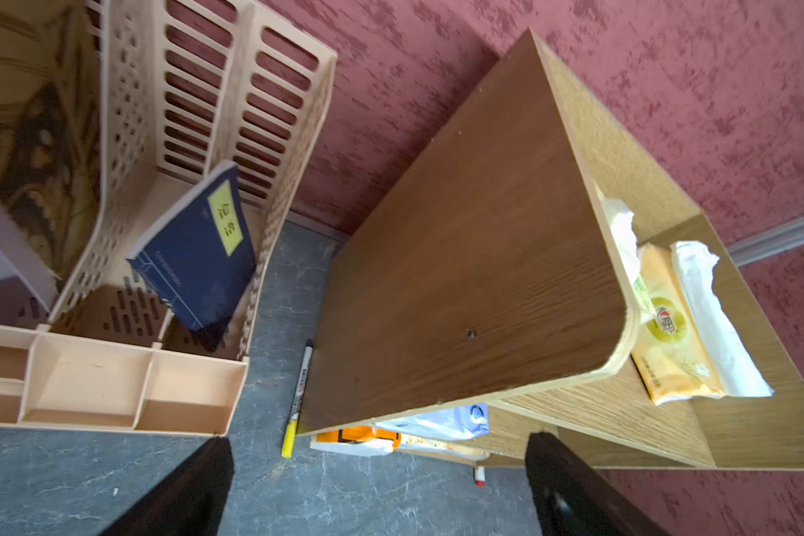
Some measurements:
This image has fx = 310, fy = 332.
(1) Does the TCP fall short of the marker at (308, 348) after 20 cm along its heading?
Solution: yes
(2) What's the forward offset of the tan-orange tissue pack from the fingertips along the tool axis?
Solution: 14 cm
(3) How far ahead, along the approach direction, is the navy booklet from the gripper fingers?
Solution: 22 cm
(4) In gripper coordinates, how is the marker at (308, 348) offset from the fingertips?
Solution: left: 11 cm / down: 21 cm / forward: 30 cm
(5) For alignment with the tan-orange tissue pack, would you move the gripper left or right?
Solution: right
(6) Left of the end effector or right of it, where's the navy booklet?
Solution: left
